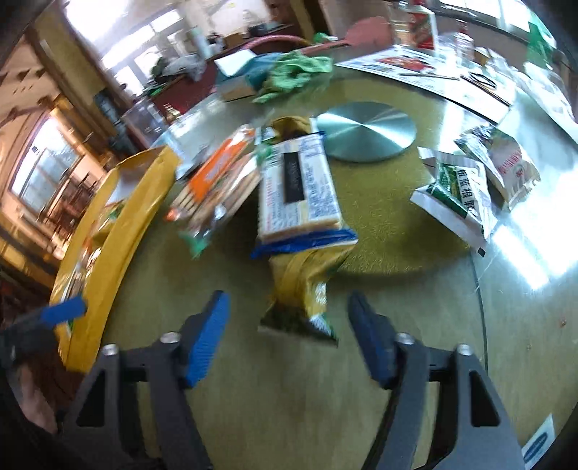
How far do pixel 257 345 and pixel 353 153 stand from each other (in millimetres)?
188

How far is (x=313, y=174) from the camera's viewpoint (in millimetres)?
159

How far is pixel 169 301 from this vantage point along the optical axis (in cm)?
20.8

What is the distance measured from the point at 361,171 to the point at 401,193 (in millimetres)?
42

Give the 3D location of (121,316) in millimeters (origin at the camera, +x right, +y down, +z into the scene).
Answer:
(-222, 104, 223)

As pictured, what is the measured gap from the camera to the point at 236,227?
8.78 inches

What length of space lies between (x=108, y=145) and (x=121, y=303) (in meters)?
1.256

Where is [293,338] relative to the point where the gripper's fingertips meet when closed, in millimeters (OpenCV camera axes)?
(4, 36, 22)

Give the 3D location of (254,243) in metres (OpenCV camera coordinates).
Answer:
(-0.030, 0.004, 0.206)

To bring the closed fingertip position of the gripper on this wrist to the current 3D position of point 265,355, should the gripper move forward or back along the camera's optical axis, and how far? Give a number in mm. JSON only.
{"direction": "forward", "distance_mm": 22}

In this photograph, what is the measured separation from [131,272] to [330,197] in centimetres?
28.4

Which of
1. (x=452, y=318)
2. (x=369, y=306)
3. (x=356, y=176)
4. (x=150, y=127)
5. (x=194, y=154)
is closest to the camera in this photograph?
(x=369, y=306)

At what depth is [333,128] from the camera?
0.721ft

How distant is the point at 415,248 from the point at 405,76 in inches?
11.86

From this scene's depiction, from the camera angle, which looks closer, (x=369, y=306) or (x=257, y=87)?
(x=369, y=306)

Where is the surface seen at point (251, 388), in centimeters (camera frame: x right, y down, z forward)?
(-2.7, 11.4, 14.0)

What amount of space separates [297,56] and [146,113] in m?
0.388

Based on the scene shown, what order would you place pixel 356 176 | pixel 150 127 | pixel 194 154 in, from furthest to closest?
pixel 150 127, pixel 194 154, pixel 356 176

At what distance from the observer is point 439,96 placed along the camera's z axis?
0.659ft

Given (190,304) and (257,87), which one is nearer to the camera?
(190,304)

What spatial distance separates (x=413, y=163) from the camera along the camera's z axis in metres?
0.168

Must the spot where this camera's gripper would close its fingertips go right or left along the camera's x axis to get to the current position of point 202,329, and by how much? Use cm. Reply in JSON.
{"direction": "left", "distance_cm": 3.4}

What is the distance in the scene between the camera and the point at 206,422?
0.132 metres

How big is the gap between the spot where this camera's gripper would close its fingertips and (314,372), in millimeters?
59

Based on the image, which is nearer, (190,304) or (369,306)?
(369,306)

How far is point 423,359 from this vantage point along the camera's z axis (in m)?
0.059

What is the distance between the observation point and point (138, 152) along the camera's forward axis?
1.065 meters
